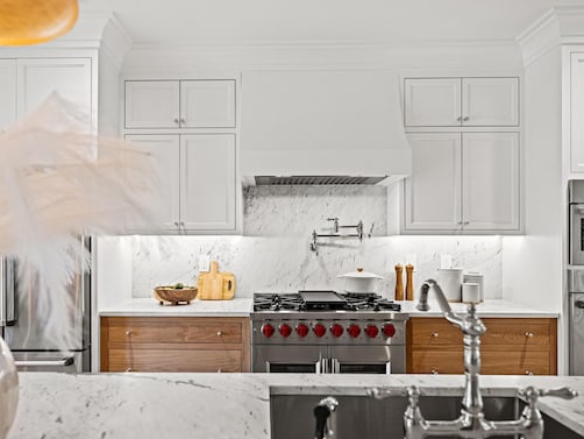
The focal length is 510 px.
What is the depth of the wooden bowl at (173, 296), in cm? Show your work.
Edge pixels: (154, 295), (196, 296)
Physical size: about 27.8 cm
Size in the image = sqrt((196 - 154)^2 + (296 - 295)^2) = 42 px
Depth = focal length * physical size / size in the image = 510 * 27.8 / 42 = 337.6 cm
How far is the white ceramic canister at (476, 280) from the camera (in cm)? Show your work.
Edge pixels: (480, 272), (480, 301)
Physical size: about 19.6 cm
Size in the image = 301 - 272 = 29 px
Depth = focal length * physical size / size in the image = 510 * 19.6 / 29 = 344.7 cm
